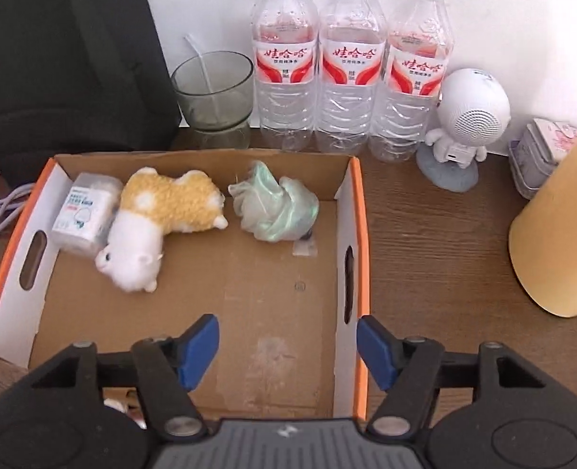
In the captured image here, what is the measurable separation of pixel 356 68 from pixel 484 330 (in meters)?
0.275

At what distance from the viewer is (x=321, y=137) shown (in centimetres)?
38.1

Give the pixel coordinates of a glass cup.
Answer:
(214, 97)

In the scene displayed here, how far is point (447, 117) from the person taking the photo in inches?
12.58

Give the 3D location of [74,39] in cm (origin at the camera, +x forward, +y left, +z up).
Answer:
(21.4, 17.1, 15.7)

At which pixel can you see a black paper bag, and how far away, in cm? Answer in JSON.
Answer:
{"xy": [50, 47], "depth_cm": 22.0}

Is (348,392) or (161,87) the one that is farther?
(161,87)

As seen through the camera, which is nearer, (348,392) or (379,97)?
(348,392)

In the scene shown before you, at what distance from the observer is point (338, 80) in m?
0.308

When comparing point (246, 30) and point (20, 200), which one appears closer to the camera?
point (246, 30)

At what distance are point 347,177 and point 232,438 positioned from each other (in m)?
0.295

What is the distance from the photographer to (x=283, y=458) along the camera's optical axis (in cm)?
4.8

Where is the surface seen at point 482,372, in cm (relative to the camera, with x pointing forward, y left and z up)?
(7.1, -4.6, -3.2)

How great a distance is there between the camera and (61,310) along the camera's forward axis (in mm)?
308

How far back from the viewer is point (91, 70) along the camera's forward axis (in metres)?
0.243

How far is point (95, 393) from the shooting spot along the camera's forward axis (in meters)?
0.061

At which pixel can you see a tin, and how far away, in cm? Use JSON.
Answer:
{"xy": [543, 155], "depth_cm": 32.9}

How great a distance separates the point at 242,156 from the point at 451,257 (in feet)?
0.760

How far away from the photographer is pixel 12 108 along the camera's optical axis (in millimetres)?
282

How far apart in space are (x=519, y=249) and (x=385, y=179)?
17.1 cm
